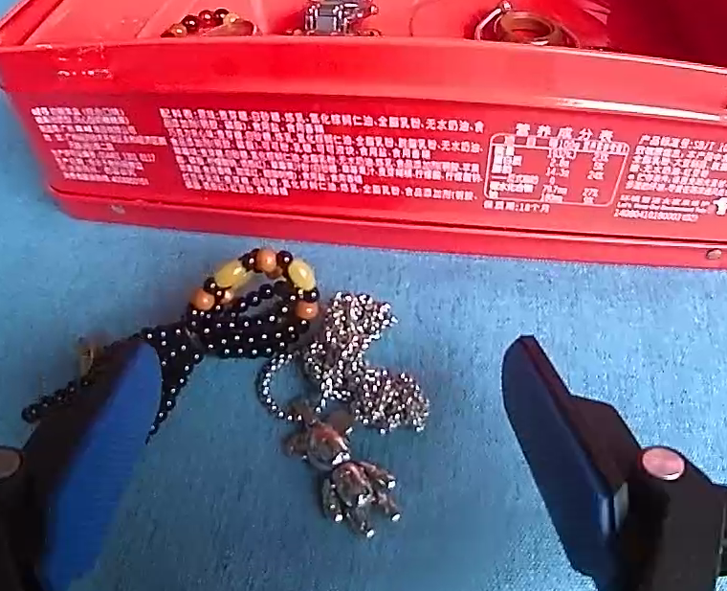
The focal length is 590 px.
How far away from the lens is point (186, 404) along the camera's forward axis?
0.14m

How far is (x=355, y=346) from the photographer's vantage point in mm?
139

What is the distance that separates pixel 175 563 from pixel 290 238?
95 millimetres

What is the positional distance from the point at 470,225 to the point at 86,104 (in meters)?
0.11

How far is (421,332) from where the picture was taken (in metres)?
0.15

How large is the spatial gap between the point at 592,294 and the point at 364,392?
0.07 metres

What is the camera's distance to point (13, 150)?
0.20 m

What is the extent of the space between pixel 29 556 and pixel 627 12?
0.986 feet

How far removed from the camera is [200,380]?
0.14m

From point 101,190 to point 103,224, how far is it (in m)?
0.02

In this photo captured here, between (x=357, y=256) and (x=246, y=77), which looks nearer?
(x=246, y=77)

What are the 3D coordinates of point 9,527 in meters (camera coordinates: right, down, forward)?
(-0.046, 0.033, 0.065)

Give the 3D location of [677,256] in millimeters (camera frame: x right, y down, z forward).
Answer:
(91, -8, 152)

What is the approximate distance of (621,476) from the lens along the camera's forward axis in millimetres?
76

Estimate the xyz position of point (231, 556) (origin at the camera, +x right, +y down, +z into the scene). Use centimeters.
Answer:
(-2.8, 5.9, 11.9)

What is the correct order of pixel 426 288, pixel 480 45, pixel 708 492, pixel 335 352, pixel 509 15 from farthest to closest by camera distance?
pixel 509 15 → pixel 426 288 → pixel 335 352 → pixel 480 45 → pixel 708 492

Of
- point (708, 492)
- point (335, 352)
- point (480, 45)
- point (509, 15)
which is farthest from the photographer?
point (509, 15)

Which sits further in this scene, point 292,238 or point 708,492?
point 292,238

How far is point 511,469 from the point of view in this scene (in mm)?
128

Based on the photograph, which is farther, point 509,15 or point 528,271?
point 509,15

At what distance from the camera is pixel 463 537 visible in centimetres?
12.0

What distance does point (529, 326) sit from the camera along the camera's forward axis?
0.490 feet
